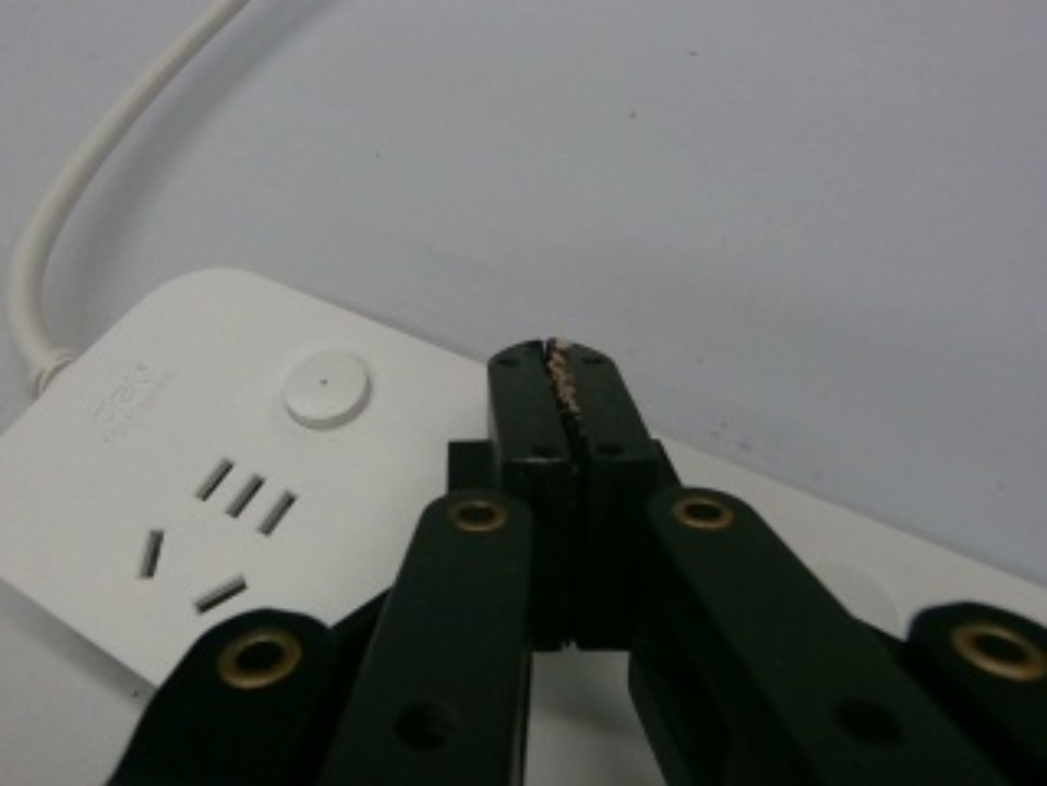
The breadth of the round button is about 0.014 meters.
The round button is at a depth of 0.118 meters.
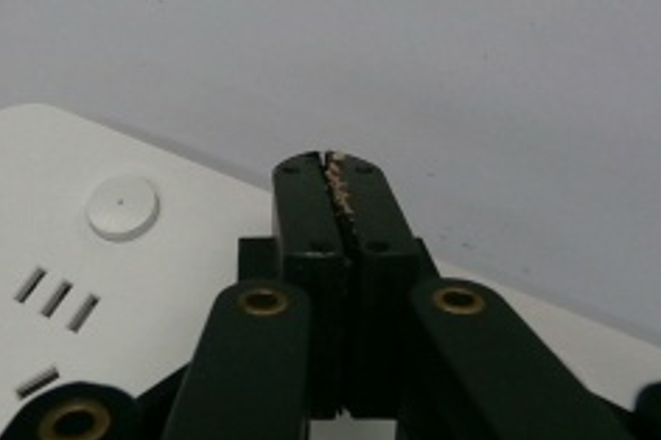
The round button is at a depth of 0.118 meters.
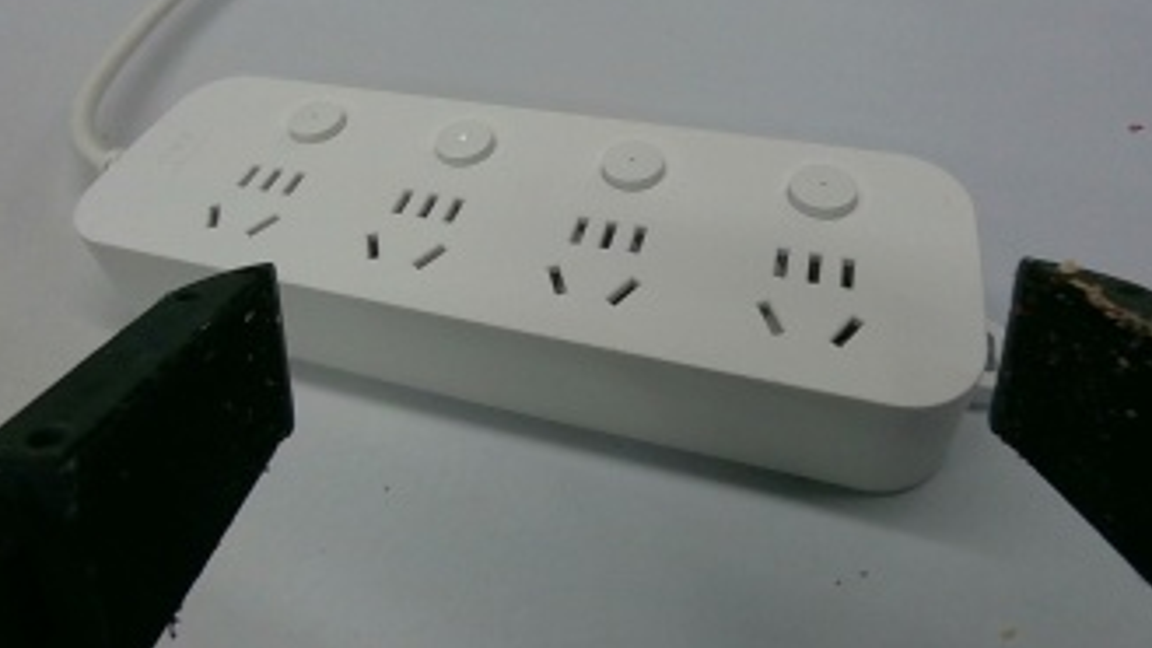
The strip is at a depth of 0.157 meters.
